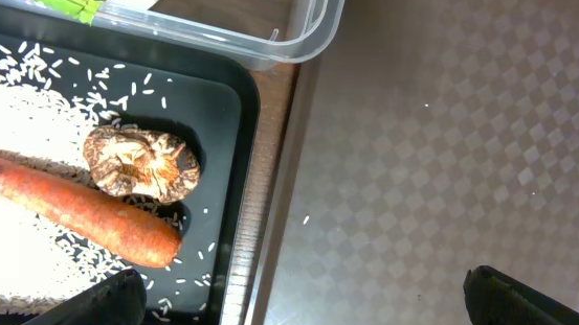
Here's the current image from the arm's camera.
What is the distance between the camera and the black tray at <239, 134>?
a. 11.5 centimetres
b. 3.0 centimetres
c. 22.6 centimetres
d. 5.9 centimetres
c
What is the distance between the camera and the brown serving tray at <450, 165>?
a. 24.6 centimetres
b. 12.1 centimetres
a
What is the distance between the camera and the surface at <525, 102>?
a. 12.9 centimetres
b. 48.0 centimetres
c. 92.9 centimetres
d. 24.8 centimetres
d
